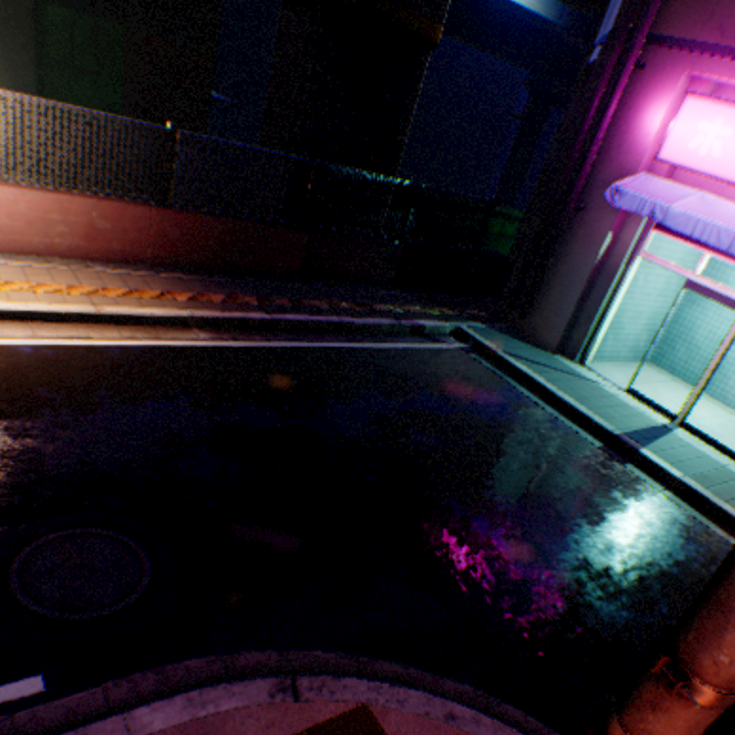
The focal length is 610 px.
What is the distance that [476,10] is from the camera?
38.2 m

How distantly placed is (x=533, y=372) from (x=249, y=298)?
551cm

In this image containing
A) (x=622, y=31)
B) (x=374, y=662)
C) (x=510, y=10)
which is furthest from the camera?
(x=510, y=10)

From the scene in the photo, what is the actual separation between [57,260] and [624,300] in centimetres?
1070

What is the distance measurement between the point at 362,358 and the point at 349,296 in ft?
8.55

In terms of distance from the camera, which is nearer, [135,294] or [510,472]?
[510,472]

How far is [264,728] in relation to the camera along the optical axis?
375 cm

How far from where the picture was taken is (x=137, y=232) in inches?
419

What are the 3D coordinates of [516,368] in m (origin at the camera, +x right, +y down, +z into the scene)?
(2.90, 0.10, 11.82)

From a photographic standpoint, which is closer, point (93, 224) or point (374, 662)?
point (374, 662)

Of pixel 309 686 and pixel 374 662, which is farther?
pixel 374 662

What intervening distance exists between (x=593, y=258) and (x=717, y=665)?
473 inches

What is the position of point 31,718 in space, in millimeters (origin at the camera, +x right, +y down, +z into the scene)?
(-2148, 2254, 3637)

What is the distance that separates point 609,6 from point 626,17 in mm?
3253

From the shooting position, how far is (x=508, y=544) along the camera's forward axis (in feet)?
22.2

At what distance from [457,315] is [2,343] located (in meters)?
8.95

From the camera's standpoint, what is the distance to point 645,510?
840 centimetres

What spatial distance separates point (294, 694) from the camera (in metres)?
4.05

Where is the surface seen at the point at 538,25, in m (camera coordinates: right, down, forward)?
(7.60, -14.69, 28.99)

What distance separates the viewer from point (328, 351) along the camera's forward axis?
10464mm

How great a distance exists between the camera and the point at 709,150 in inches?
425

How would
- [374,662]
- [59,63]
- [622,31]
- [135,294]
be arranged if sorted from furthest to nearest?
[59,63] > [622,31] > [135,294] > [374,662]

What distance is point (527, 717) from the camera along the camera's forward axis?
4.60m
